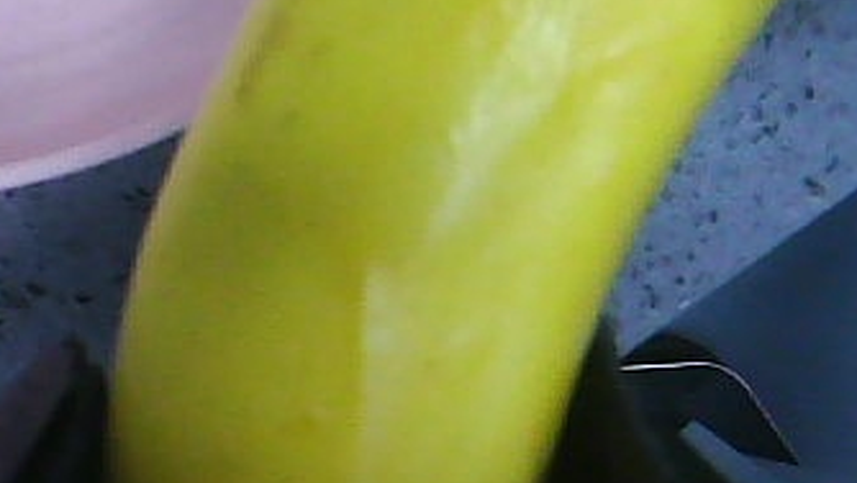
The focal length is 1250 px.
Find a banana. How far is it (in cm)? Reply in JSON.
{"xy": [491, 34], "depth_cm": 8.7}
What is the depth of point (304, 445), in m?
0.094
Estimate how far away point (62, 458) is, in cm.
10.4
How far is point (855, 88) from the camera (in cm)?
20.9
